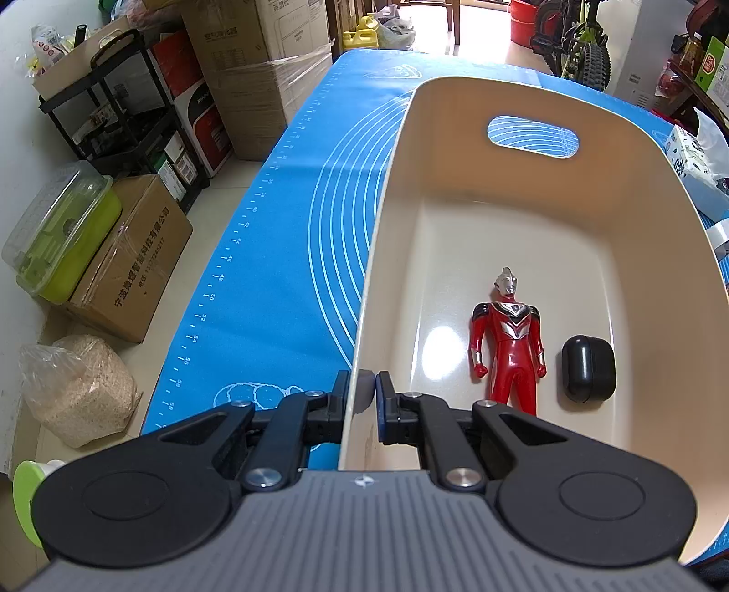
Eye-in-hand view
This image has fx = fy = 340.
1. Estimate the distance from the camera to the small black case located at x=588, y=375.
About 192 millimetres.
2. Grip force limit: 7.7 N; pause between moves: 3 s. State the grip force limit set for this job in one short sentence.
The grip force limit is 7.7 N.
3. If you stretched a string from the surface at x=385, y=523 straight to the small black case located at x=588, y=375, how long would it be?
Looks like 208 millimetres.
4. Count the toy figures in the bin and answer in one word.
One
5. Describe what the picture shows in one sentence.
A gripper's dark jaws hold the edge of a cream-coloured plastic bin containing a red and silver toy figure and a small black case, on a table with a blue covering in a cluttered room.
